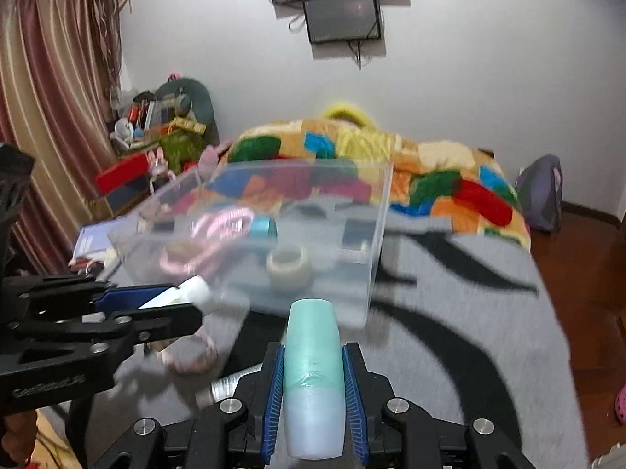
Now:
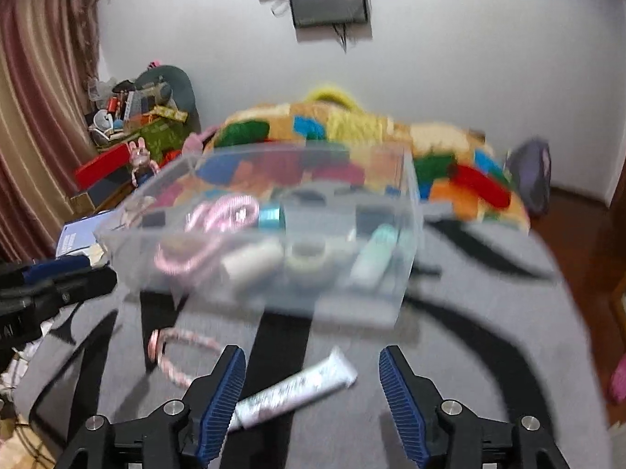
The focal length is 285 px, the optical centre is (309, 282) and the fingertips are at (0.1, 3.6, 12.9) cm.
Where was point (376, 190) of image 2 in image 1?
[376, 205]
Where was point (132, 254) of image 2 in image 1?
[142, 257]
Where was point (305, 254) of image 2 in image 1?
[284, 260]
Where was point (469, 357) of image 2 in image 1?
[433, 359]
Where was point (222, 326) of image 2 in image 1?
[212, 321]
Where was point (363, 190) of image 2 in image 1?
[363, 205]
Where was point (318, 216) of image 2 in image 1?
[310, 227]
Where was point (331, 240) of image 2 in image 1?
[313, 248]
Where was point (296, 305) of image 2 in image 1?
[277, 305]
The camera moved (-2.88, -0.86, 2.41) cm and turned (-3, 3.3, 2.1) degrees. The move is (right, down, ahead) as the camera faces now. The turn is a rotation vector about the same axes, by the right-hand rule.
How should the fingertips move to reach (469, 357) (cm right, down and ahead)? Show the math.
In image 1: (433, 359)
Lens distortion: too large to triangulate
Depth by eye ≈ 16.3 cm
Right of the camera ≈ 10.7 cm
Down from the camera ≈ 5.0 cm
From the fingertips = (right, down, depth) − fingertips = (10.7, 5.0, 16.3) − (0.1, 3.6, 12.9) = (10.6, 1.4, 3.4) cm
Between the fingers? no
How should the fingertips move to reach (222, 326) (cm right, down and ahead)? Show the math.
In image 1: (212, 321)
Lens distortion: small
Corrected for the turn = (212, 321) rotated by (3, -3.3, -2.1) degrees = (195, 310)
Disparity in x = 195 − 222 = -27 px
Pixels from centre = 195 − 309 = -114 px
Depth = (focal length × move right − pixels from centre × move ahead) / disparity = (285 × (-2.88) − (-114) × 2.41) / (-27) = (-820.8 − (-274.74)) / (-27) = -546.06 / (-27) = 20.2 cm
Right of the camera ≈ -6.5 cm
Down from the camera ≈ 3.2 cm
From the fingertips = (right, down, depth) − fingertips = (-6.5, 3.2, 20.2) − (0.1, 3.6, 12.9) = (-6.6, -0.4, 7.3) cm
Between the fingers? no
